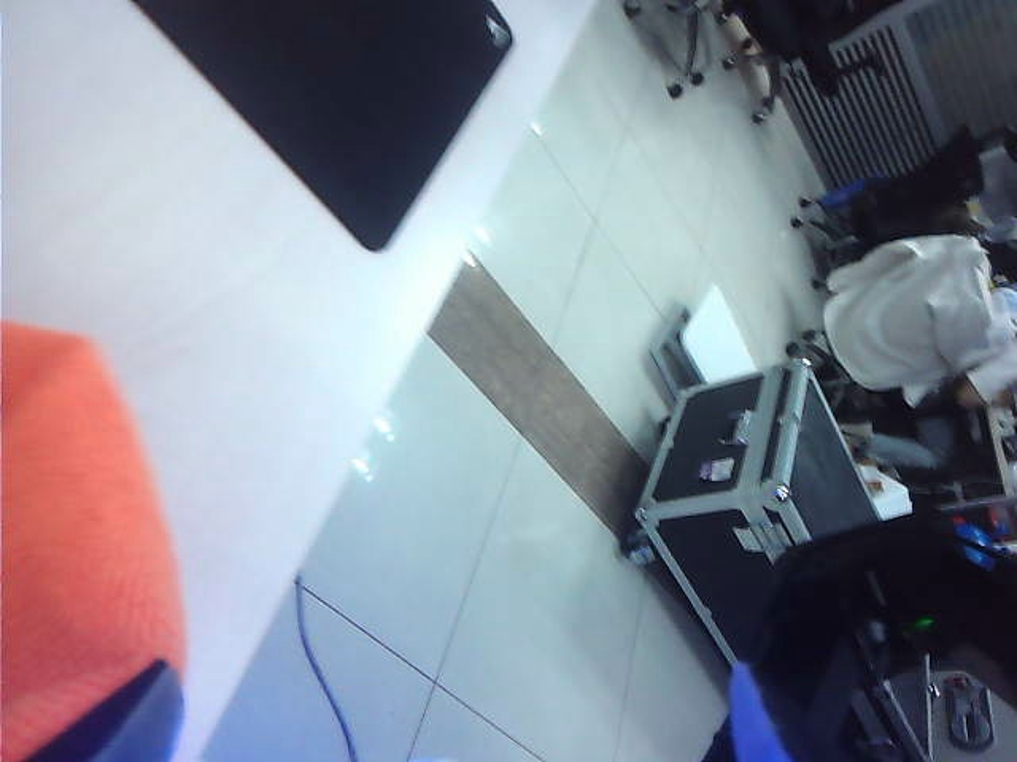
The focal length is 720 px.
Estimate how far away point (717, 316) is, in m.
2.82
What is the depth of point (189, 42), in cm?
36.8
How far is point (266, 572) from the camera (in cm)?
33.3
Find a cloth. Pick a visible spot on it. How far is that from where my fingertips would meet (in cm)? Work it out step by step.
Where the fingertips would meet: pixel (451, 671), depth ≈ 9.5 cm
Cloth: pixel (912, 316), depth ≈ 345.8 cm
Forward = object depth - fingertip depth = 345.8 - 9.5 = 336.3 cm
Right of the fingertips ≈ 187.2 cm
Down from the fingertips ≈ -35.5 cm
Distance = sqrt(forward^2 + right^2 + down^2) = sqrt(336.3^2 + 187.2^2 + (-35.5)^2) = 386.5 cm
